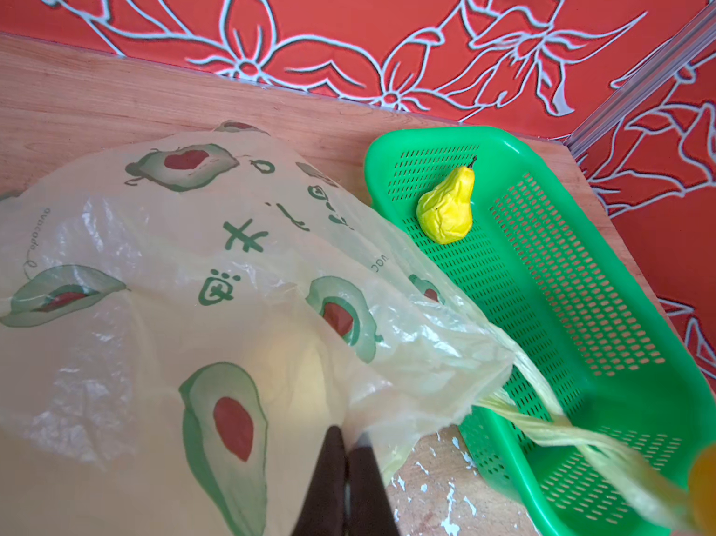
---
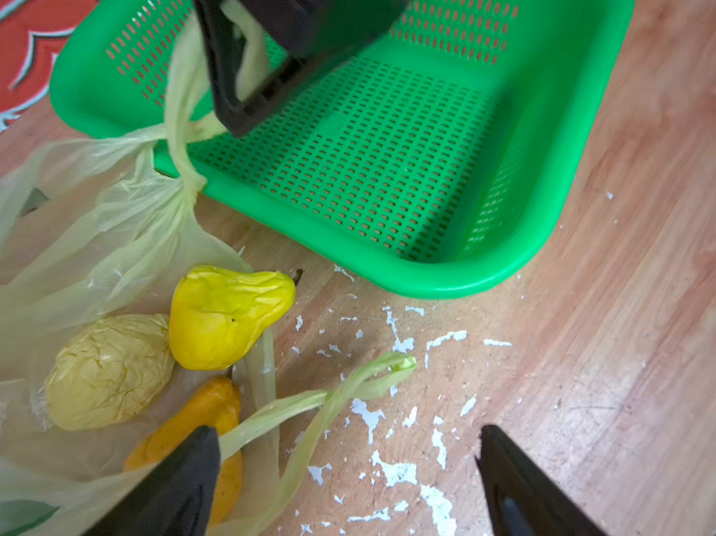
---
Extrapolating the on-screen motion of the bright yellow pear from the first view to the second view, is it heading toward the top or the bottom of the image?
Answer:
the bottom
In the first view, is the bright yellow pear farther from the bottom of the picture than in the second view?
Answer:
yes
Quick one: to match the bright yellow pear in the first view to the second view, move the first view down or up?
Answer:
down
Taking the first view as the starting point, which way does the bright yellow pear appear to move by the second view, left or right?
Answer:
left
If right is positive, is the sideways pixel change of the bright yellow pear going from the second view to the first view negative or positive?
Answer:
positive
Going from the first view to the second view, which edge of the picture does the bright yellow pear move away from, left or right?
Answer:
right
